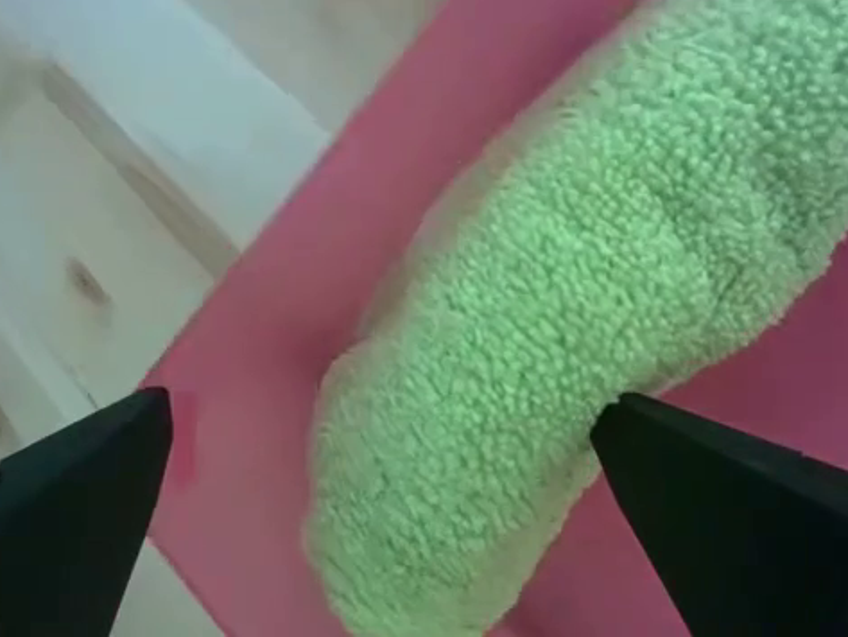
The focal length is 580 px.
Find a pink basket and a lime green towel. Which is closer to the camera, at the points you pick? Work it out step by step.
Pink basket: at (814, 392), depth ≈ 12.6 cm
Lime green towel: at (642, 244), depth ≈ 9.8 cm
Compare the depths: 9.8 < 12.6
Closer to the camera: lime green towel
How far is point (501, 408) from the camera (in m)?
0.102
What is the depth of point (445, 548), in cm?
10.6
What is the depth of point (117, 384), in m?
0.193
